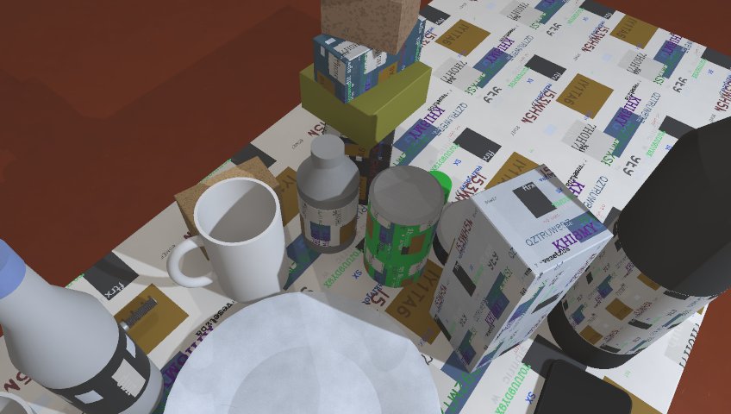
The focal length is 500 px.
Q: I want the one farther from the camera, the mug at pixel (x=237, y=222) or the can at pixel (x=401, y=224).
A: mug
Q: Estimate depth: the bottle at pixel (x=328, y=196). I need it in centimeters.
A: 45.7
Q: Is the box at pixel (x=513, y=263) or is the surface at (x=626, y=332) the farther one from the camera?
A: surface at (x=626, y=332)
